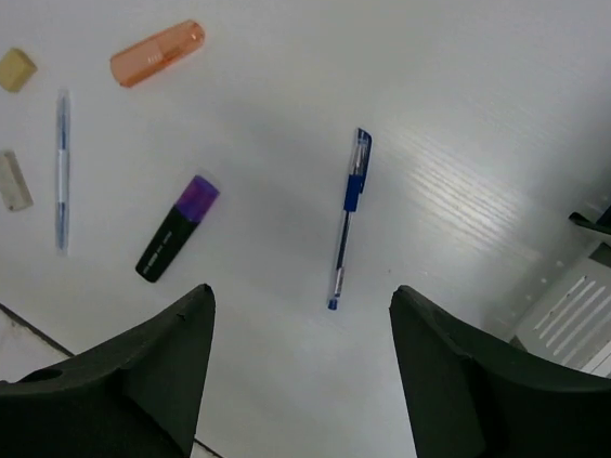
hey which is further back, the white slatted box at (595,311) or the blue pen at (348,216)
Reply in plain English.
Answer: The blue pen, by depth.
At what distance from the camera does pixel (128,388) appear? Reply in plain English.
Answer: About 76 mm.
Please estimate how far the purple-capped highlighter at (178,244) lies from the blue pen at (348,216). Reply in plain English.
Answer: My estimate is 148 mm.
